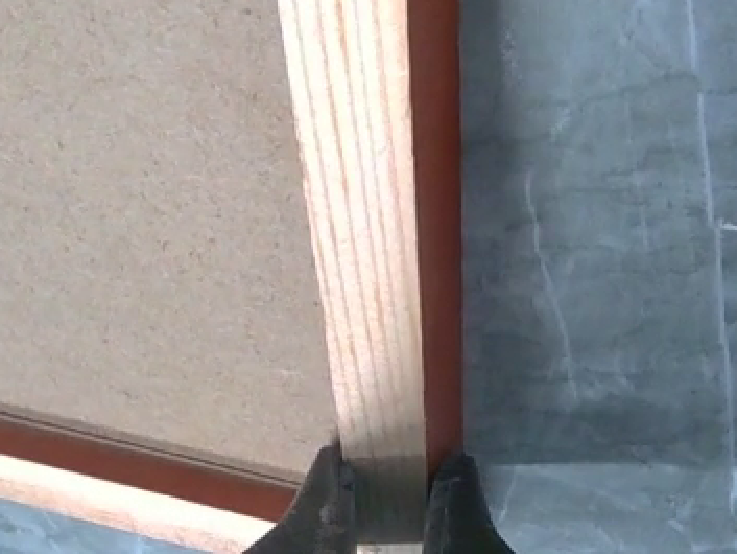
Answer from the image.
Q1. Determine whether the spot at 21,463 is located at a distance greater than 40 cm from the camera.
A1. no

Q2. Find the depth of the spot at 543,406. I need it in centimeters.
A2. 14.1

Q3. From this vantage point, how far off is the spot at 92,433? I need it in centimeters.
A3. 18.1

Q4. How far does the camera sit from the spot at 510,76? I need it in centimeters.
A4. 11.1

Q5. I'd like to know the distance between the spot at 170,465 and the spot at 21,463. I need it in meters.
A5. 0.031

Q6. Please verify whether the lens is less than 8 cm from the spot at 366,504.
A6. no

